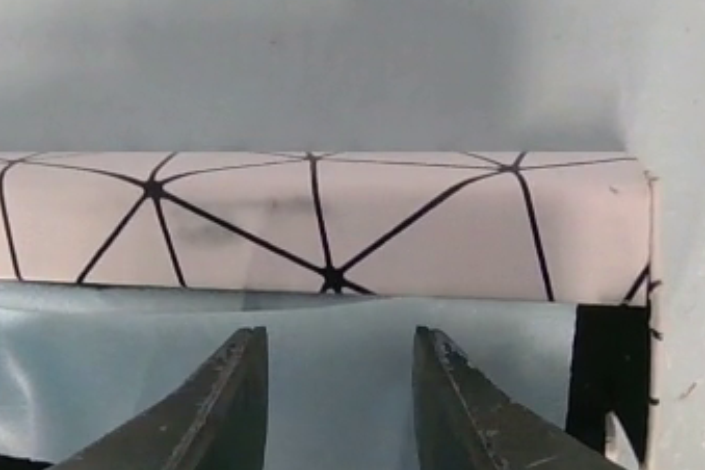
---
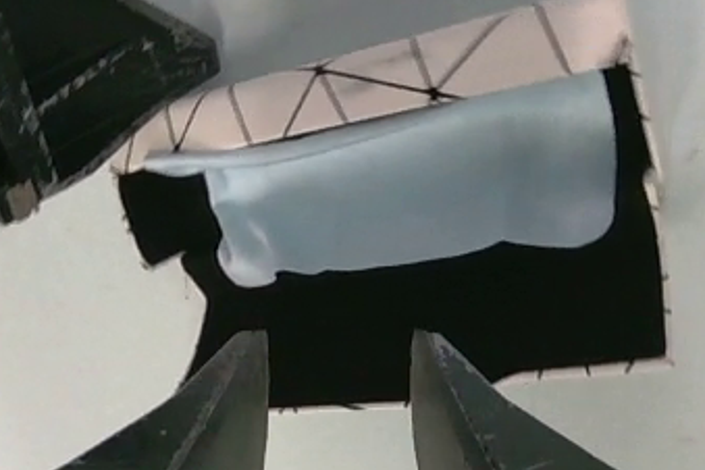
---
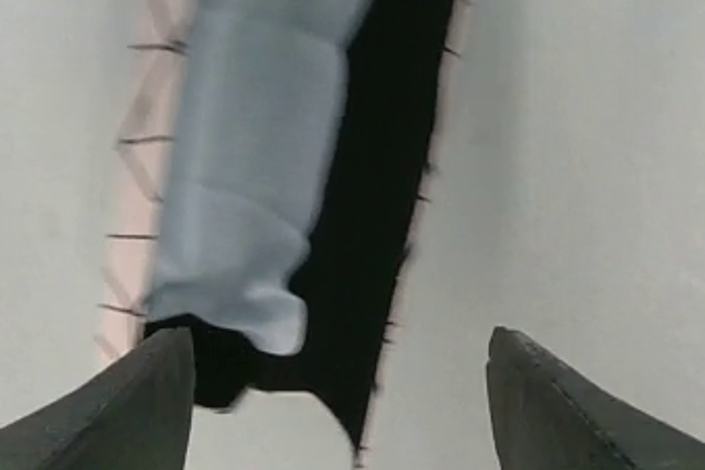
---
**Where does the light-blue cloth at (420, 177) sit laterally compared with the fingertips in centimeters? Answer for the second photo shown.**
2.4 centimetres right

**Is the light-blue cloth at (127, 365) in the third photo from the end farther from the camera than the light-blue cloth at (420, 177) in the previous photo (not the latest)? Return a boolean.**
false

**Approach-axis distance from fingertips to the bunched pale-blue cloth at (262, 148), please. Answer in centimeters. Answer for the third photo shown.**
10.8 centimetres

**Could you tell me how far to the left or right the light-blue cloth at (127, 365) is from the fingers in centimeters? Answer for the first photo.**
4.2 centimetres left

